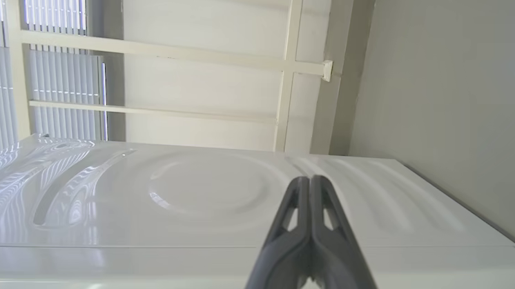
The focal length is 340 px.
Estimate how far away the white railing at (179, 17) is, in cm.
94.7
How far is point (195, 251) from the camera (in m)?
0.369
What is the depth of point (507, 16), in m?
0.533
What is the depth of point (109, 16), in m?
1.005
